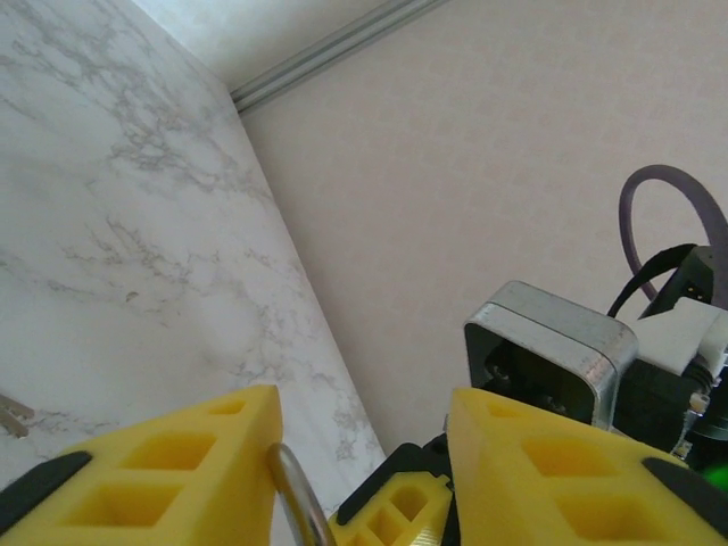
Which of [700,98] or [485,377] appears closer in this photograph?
[485,377]

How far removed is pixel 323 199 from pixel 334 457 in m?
0.433

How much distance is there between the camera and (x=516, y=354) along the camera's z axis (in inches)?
4.88

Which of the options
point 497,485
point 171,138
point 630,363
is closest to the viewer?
point 497,485

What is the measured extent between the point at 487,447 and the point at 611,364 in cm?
6.0

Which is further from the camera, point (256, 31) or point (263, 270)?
point (256, 31)

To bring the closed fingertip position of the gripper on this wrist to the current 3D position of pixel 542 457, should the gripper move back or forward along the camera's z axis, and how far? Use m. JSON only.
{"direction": "back", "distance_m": 0.023}

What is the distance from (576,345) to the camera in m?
0.116

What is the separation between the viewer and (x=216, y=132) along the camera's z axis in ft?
2.022

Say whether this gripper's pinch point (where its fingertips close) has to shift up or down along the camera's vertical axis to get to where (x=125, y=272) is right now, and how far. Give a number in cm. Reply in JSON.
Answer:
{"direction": "up", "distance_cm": 2.9}

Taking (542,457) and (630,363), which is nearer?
(542,457)

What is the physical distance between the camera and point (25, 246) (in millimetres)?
246

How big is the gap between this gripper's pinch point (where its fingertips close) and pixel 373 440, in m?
0.618

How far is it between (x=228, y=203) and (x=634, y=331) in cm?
49.7

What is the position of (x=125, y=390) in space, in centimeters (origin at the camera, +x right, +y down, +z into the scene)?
(-14.3, 7.2, 26.7)

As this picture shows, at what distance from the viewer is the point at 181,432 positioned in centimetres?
7.2

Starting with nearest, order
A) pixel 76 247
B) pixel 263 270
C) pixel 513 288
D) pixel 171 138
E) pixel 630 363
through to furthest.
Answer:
pixel 630 363 → pixel 513 288 → pixel 76 247 → pixel 171 138 → pixel 263 270

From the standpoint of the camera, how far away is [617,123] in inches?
27.17

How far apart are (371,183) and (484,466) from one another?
71.7cm

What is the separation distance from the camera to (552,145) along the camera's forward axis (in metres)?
0.708

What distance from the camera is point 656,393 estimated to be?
0.105 metres

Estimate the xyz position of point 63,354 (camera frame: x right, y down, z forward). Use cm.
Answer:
(-16.2, 4.5, 23.8)

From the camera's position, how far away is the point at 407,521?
0.463 ft

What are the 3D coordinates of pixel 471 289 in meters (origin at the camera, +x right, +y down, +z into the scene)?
(0.177, 0.030, 0.724)

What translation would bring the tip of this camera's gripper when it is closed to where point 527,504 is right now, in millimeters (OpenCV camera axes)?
(20, -1, -40)

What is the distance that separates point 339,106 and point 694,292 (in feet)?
2.293

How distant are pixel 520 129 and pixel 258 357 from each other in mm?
552
